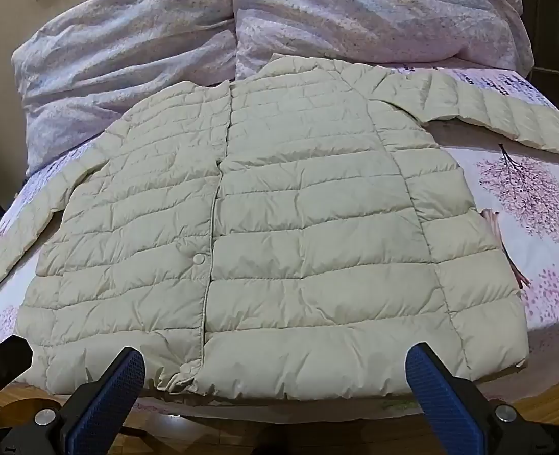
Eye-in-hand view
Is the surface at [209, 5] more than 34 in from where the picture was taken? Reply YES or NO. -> NO
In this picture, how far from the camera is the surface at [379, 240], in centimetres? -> 26.8 cm
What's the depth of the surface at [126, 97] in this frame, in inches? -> 22.8 in
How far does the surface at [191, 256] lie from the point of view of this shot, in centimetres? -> 28.9 cm
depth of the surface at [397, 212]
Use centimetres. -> 28.2 cm
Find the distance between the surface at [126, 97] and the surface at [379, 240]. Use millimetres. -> 593 mm
